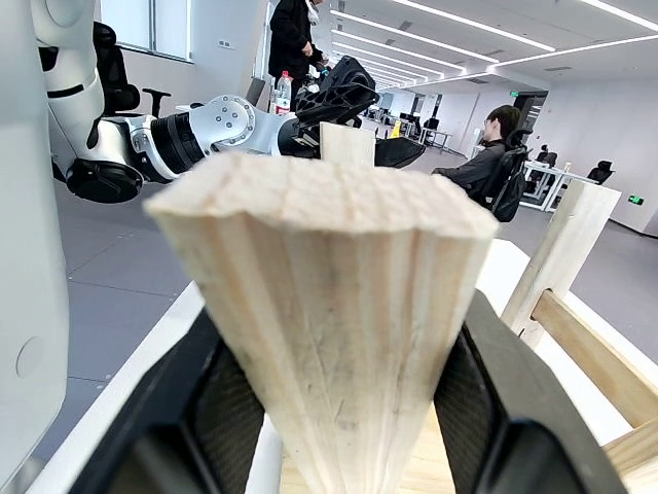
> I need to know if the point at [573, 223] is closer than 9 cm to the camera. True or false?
False
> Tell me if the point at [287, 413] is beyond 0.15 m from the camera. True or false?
False
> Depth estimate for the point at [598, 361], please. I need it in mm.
About 203 mm
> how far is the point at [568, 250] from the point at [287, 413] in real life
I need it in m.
About 0.241 m
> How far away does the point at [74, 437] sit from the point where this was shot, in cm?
About 22.8 cm
